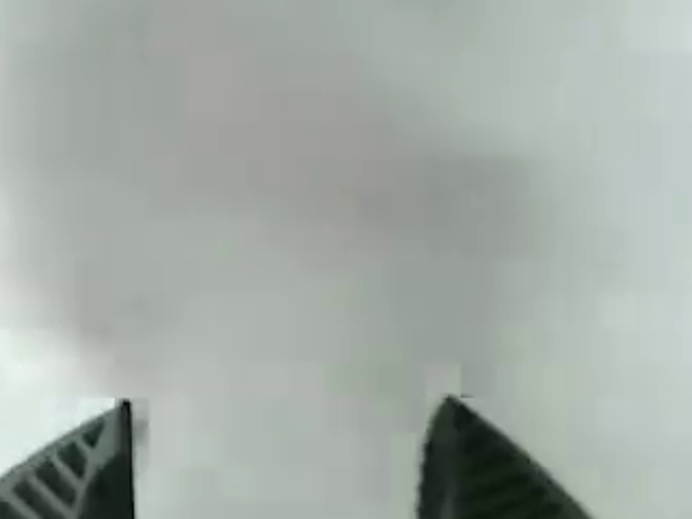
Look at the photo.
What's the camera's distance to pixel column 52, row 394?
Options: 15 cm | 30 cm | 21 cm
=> 15 cm
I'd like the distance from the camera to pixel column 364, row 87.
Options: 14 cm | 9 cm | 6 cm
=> 14 cm
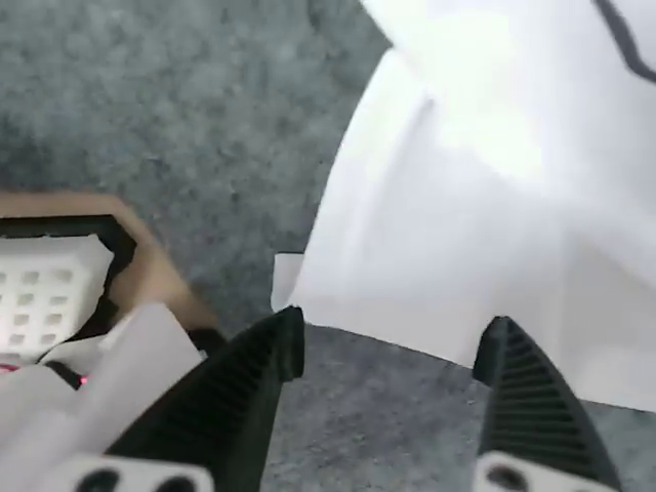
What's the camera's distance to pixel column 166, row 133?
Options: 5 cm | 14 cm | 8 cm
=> 14 cm
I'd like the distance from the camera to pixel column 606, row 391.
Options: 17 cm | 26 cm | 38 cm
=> 17 cm
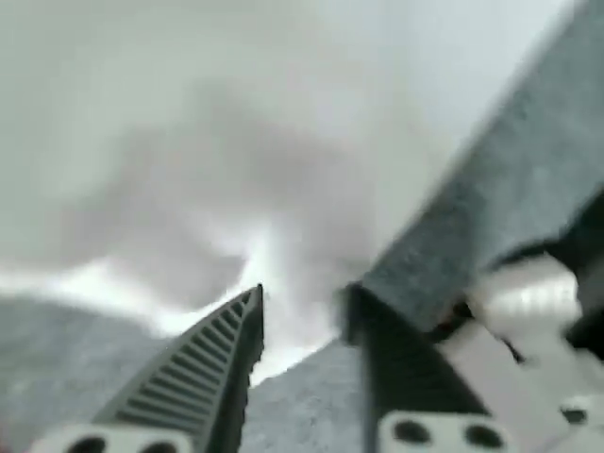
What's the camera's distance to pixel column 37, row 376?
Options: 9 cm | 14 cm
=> 14 cm
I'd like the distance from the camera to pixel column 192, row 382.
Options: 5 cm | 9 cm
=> 9 cm
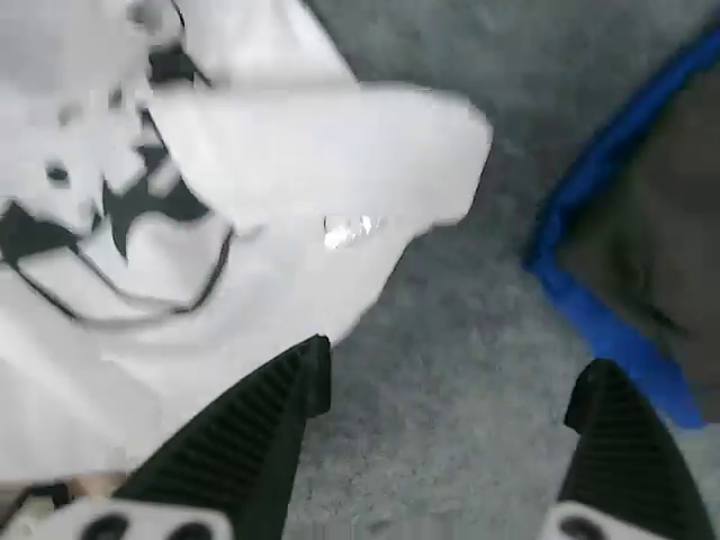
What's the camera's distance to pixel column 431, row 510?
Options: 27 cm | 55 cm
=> 27 cm
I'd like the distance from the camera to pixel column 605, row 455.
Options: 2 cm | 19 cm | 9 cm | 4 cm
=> 9 cm
